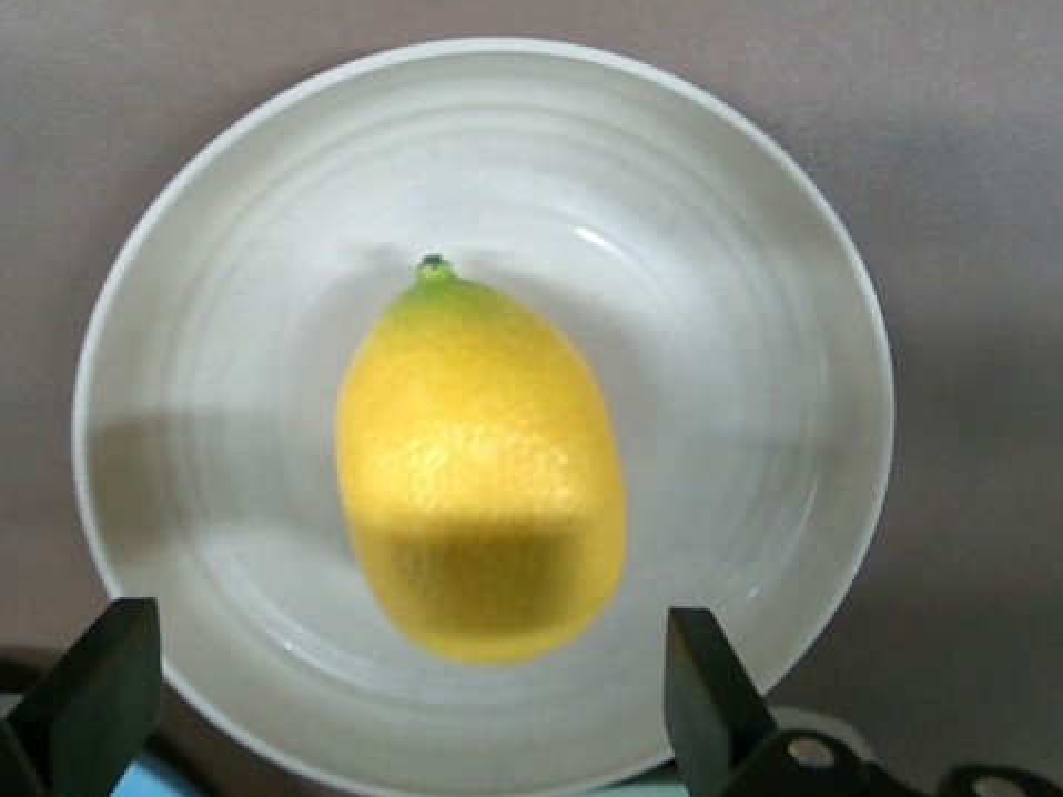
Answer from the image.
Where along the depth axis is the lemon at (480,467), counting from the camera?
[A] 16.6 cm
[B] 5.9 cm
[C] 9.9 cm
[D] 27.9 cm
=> A
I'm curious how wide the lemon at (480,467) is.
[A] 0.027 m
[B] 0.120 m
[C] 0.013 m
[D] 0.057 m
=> D
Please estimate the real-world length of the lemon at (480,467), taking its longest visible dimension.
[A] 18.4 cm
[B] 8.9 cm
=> B
